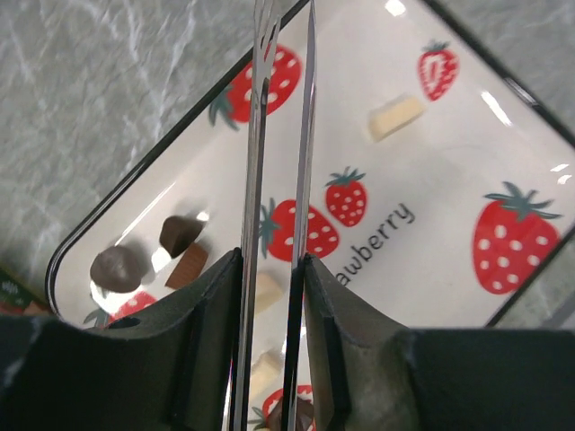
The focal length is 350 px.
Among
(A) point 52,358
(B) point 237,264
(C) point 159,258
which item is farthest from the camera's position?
(C) point 159,258

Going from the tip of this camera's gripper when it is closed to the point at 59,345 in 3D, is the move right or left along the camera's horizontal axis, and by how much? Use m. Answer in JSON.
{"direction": "left", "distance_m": 0.018}

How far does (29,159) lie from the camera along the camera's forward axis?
0.255 meters

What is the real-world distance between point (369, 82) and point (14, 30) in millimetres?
265

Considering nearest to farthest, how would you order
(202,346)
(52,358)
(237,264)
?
(52,358)
(202,346)
(237,264)

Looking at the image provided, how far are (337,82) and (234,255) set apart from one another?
18.4cm

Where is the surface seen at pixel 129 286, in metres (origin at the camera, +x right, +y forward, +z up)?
(-0.106, 0.237, -0.047)

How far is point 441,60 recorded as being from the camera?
26.9 centimetres

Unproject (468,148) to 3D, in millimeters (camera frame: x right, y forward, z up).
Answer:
(141, 270, 54)

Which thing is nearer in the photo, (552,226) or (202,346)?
(202,346)

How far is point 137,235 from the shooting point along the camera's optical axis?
25.5 centimetres

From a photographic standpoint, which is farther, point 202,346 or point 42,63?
point 42,63

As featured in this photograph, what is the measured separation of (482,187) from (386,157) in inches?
3.08

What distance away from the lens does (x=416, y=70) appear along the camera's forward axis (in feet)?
0.881

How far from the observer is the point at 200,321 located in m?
0.081

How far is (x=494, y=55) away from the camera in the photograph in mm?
277

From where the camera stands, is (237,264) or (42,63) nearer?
(237,264)

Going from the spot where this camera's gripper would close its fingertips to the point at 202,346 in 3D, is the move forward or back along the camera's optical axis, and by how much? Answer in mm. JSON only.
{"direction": "back", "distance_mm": 66}

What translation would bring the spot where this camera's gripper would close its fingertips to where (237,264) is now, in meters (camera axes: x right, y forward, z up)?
(-0.013, -0.015, 0.000)

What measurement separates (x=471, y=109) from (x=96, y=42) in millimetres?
289

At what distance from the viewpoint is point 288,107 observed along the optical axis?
26.3 cm

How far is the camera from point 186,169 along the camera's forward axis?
0.257m

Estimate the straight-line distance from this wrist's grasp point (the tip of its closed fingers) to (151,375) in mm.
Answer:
97

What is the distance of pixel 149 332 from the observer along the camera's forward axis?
63 mm

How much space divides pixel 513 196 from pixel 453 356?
0.290 metres

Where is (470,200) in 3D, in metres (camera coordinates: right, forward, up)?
(0.142, 0.269, 0.013)

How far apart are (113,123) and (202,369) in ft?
0.760
